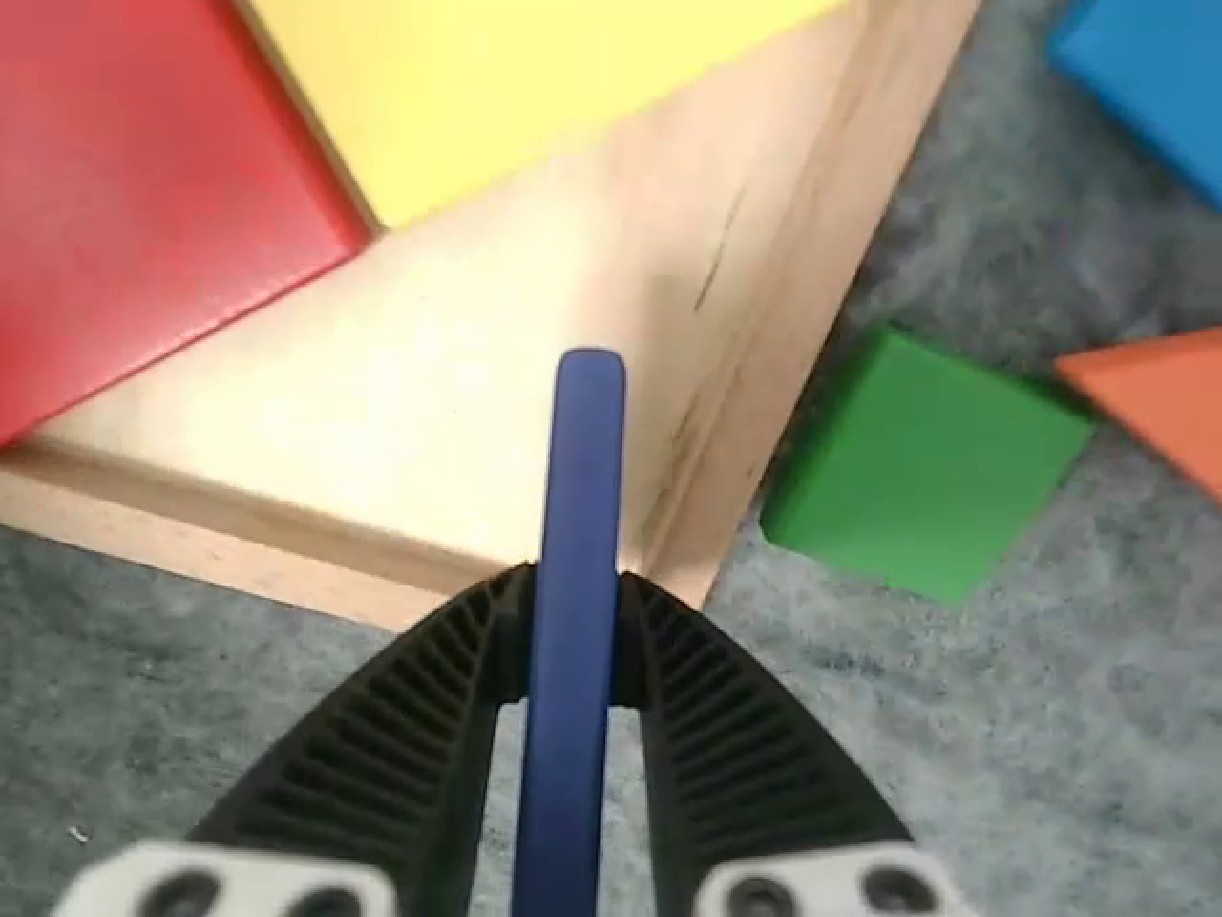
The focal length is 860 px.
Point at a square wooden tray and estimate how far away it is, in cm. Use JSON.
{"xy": [800, 362], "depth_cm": 12.0}
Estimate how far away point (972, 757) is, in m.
0.164
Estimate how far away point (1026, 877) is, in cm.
17.9
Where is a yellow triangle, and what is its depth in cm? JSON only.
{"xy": [514, 77], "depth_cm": 10.5}
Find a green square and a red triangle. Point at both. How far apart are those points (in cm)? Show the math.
Green square: pixel (927, 461), depth ≈ 12.6 cm
Red triangle: pixel (134, 190), depth ≈ 11.4 cm
Difference in the image plane ≈ 11.5 cm
Depth difference = 12.6 − 11.4 = 1.2 cm
Total distance = √(difference in the image plane² + depth difference²) = √(11.5² + 1.2²) = 11.6 cm
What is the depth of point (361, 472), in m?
0.138
